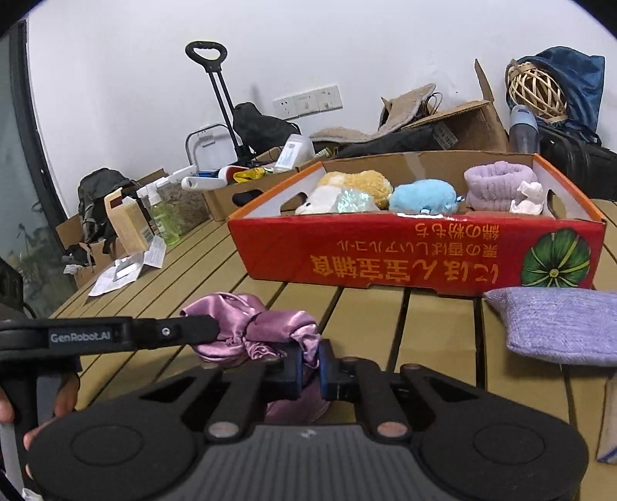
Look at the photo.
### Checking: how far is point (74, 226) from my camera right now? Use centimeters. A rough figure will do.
127 centimeters

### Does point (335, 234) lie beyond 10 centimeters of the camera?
Yep

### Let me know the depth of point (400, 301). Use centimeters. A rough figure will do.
22 centimeters

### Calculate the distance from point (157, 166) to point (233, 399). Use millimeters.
1594 millimeters

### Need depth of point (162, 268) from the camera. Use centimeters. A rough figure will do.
42 centimeters

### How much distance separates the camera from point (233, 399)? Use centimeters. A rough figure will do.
7 centimeters

